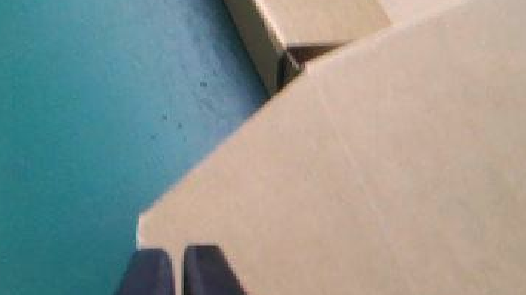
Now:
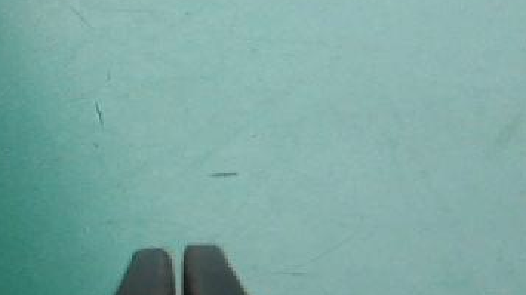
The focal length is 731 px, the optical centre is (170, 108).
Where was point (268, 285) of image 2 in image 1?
out of view
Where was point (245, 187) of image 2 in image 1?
out of view
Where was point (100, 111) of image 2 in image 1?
out of view
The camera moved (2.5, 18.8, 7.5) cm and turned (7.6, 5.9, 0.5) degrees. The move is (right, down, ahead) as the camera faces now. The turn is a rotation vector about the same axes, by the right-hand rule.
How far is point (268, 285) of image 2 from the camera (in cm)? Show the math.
In image 1: out of view, so can't triangulate
Depth by eye ≈ 24.4 cm
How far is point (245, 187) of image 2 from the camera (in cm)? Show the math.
In image 1: out of view, so can't triangulate
Depth by eye ≈ 26.0 cm
